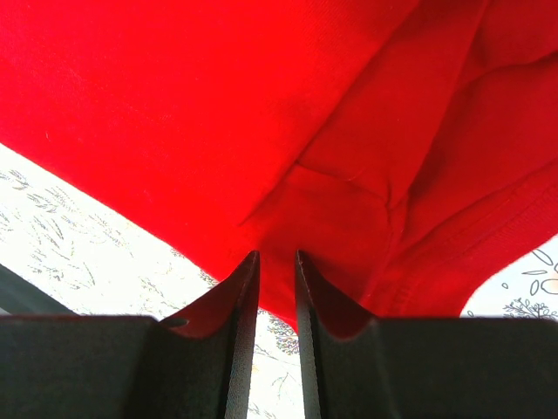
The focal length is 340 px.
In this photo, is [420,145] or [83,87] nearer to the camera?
[420,145]

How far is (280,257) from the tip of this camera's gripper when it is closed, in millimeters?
4

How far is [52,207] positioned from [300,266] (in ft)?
0.608

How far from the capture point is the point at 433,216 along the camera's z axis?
113 millimetres

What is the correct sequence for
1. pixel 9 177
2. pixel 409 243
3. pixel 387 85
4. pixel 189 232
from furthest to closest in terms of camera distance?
pixel 9 177 → pixel 189 232 → pixel 409 243 → pixel 387 85

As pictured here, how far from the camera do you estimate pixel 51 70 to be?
0.127m

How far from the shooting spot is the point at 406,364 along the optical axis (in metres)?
0.031

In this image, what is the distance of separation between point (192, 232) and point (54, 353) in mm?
130

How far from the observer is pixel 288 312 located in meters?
0.172

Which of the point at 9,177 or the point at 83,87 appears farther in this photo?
the point at 9,177

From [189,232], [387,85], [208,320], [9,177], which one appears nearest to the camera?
[208,320]

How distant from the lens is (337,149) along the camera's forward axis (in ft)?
0.373

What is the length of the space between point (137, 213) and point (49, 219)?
11.6 cm

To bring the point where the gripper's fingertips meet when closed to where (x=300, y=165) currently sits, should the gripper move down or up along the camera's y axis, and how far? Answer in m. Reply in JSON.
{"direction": "up", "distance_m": 0.036}

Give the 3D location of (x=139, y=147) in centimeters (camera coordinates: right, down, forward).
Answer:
(-5.6, -2.6, 13.8)

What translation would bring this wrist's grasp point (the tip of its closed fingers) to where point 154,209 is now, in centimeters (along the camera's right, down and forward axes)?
(-5.6, -2.1, 0.9)

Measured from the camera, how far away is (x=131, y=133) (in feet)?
0.444

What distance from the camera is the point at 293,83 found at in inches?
4.10

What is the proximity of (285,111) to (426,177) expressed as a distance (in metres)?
0.050

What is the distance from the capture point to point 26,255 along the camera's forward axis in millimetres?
284

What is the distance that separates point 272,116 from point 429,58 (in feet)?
0.160

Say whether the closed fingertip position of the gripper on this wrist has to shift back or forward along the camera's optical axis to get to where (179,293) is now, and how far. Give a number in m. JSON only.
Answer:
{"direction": "forward", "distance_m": 0.079}

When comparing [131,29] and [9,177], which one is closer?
[131,29]

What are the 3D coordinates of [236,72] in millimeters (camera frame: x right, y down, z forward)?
(-13, -44, 107)

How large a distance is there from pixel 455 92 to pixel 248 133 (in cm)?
6.5

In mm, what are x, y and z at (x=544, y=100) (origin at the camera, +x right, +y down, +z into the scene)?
(70, -30, 89)

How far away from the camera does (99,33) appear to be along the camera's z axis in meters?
0.113
